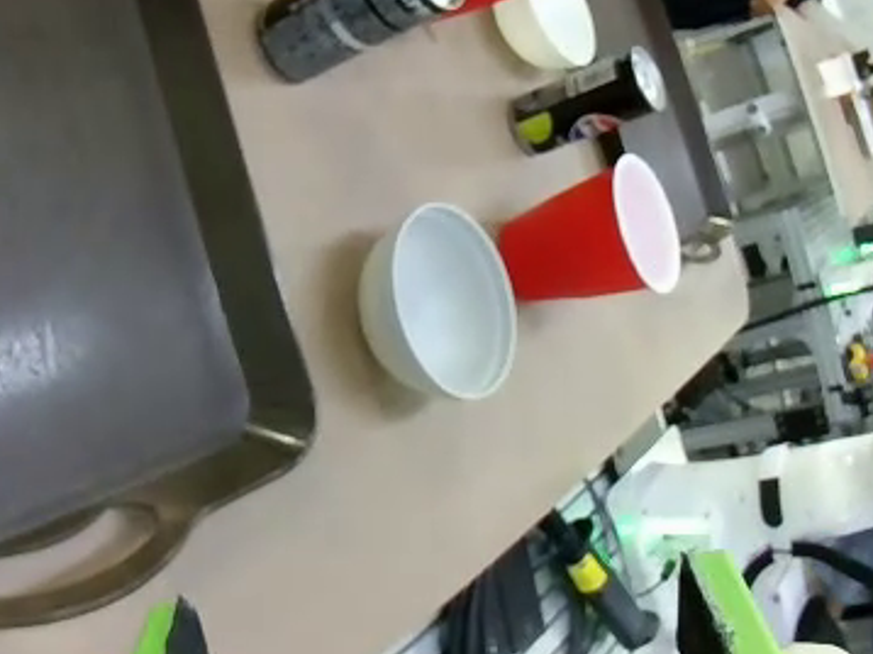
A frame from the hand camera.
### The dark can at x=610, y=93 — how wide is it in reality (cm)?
roughly 4.8 centimeters

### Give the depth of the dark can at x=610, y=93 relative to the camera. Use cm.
That's 62.9 centimeters.

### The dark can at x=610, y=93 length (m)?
Around 0.123 meters long.

